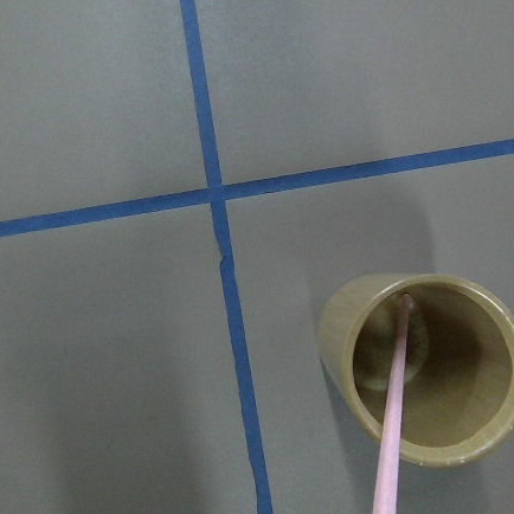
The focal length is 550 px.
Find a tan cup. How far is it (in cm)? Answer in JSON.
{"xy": [468, 354], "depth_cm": 29.2}
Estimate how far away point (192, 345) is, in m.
0.36
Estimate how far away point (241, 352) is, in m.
0.36
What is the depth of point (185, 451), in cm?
35.4
